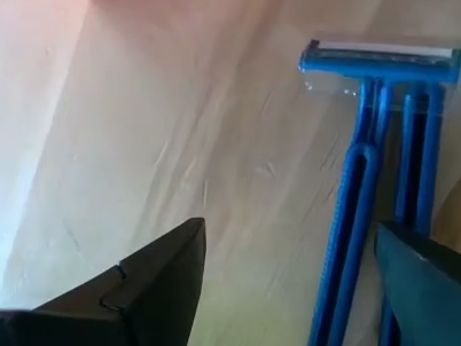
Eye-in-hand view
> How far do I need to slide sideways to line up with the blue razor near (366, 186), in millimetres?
right by 21
